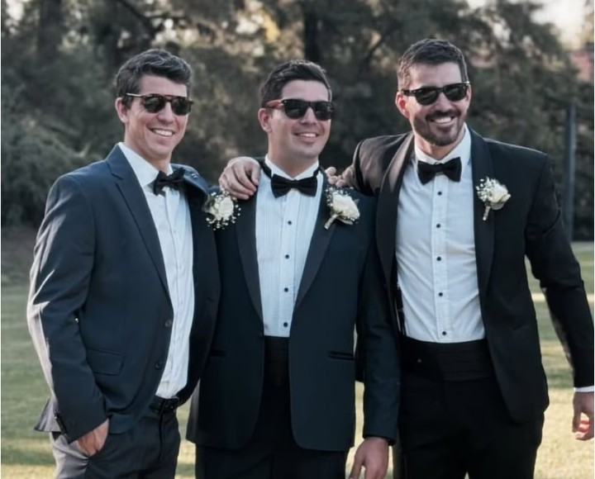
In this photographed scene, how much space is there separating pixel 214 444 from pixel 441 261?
4.16ft

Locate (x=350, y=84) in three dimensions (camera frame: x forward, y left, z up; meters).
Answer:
(34.75, -1.89, 5.48)

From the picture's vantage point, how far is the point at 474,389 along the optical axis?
4.30 metres

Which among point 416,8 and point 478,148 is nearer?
point 478,148

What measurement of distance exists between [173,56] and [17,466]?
418cm

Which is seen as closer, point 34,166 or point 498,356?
point 498,356

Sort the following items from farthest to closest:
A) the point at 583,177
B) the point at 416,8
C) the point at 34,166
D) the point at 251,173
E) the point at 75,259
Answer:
1. the point at 583,177
2. the point at 416,8
3. the point at 34,166
4. the point at 251,173
5. the point at 75,259

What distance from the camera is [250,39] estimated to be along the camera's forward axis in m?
33.0

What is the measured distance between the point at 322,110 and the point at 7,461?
4479 millimetres

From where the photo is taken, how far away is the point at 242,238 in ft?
14.0

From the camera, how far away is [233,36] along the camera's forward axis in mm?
32344

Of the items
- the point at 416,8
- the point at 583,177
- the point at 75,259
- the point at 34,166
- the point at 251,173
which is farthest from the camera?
the point at 583,177

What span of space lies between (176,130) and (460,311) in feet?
4.78

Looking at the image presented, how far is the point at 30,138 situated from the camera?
90.7 ft

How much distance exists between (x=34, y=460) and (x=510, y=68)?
3205cm

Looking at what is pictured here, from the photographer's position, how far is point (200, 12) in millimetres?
31500

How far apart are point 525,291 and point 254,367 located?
4.20ft

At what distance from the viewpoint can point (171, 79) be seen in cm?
414

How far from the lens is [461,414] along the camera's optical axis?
429cm

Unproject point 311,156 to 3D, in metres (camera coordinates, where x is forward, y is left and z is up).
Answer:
(4.32, -0.06, 0.37)

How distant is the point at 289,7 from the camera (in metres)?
34.3

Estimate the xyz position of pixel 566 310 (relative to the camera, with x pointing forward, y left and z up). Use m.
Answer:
(4.43, -1.21, -0.32)

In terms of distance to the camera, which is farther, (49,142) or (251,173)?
(49,142)
